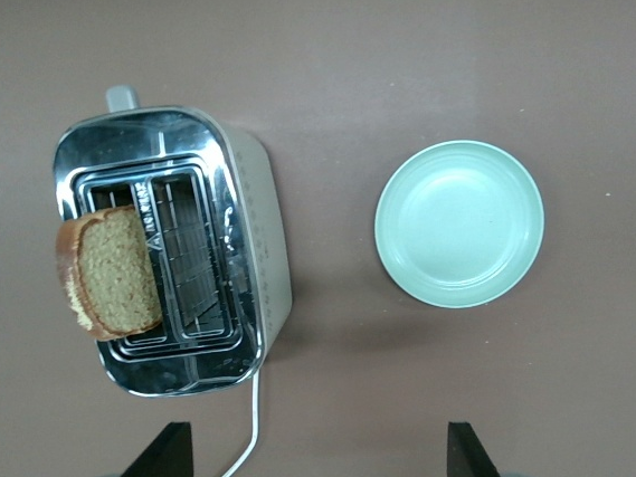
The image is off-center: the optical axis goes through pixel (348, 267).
**Estimate where the toaster is relative to the camera in 3D, returning x, y, z in mm with axes x right, y down, z forward.**
[-125, -74, 350]

**Please provide the camera-relative position of the bread slice as an (x, y, z) triple in mm, using the convention x right, y down, z forward.**
[-192, 5, 340]

